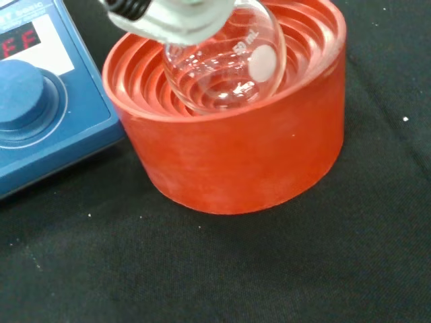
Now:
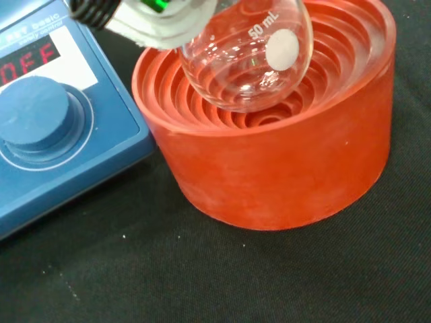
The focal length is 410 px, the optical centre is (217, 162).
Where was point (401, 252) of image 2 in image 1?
[340, 238]
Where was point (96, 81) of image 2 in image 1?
[73, 68]
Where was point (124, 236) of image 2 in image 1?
[89, 215]
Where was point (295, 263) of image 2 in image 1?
[244, 244]
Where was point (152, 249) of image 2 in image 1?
[115, 227]
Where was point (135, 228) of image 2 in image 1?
[100, 208]
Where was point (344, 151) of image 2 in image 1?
[291, 143]
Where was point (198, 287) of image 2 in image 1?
[153, 263]
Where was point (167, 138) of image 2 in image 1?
[130, 123]
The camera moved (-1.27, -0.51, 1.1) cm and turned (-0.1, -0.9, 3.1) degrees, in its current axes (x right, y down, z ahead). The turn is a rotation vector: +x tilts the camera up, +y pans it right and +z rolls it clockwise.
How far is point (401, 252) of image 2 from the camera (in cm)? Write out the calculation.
Same point in image 1: (340, 238)
Lens distortion: small
Corrected for the turn = (340, 238) rotated by (0.1, 0.9, -3.1) degrees = (351, 231)
Disparity in x = 351 - 401 = -50 px
Pixels from centre = 351 - 217 = 134 px
Depth = (focal length × move right - pixels from centre × move ahead) / disparity = (410 × (-1.27) - 134 × 1.1) / (-50) = (-520.7 - 147.4) / (-50) = -668.1 / (-50) = 13.4 cm
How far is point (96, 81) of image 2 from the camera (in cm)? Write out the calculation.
Same point in image 1: (73, 68)
Lens distortion: small
Corrected for the turn = (73, 68) rotated by (0.1, 0.9, -3.1) degrees = (75, 75)
Disparity in x = 75 - 96 = -21 px
Pixels from centre = 75 - 217 = -142 px
Depth = (focal length × move right - pixels from centre × move ahead) / disparity = (410 × (-1.27) - (-142) × 1.1) / (-21) = (-520.7 - (-156.2)) / (-21) = -364.5 / (-21) = 17.4 cm
